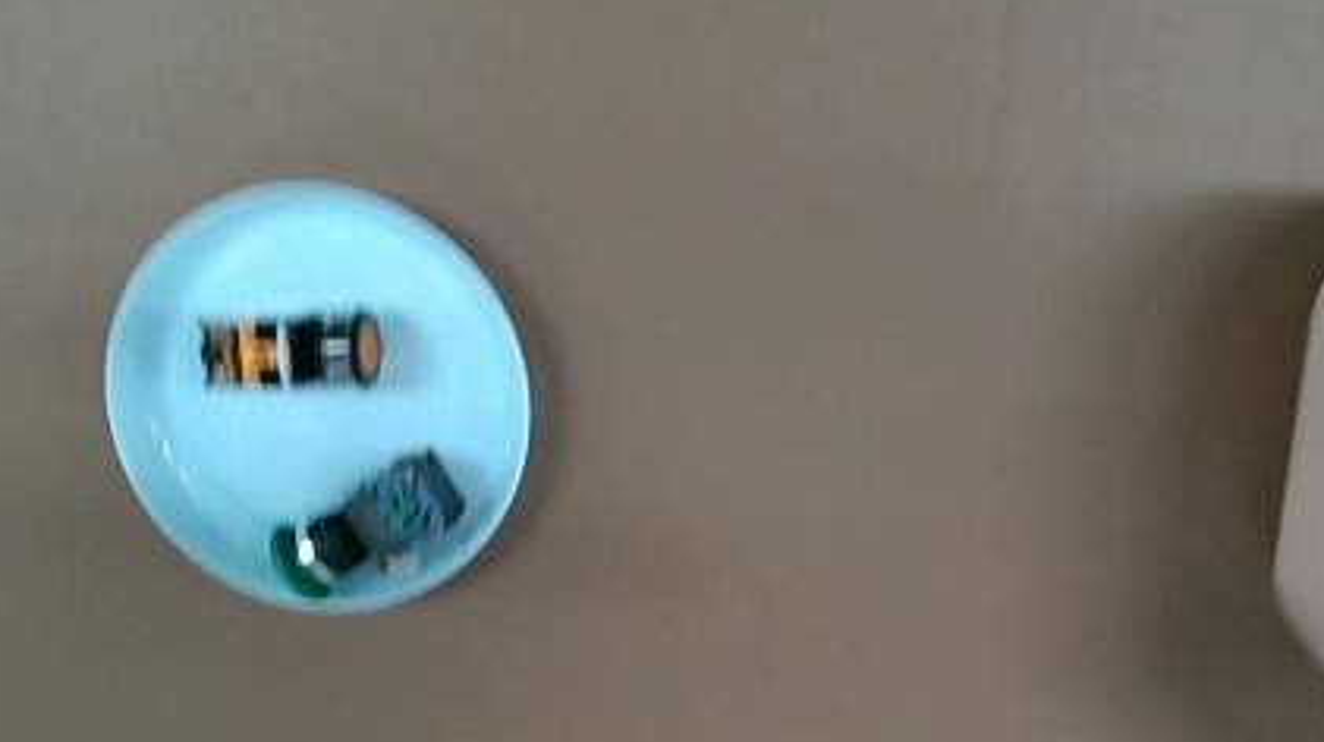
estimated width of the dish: 19.0 cm.
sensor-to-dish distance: 54.5 cm.
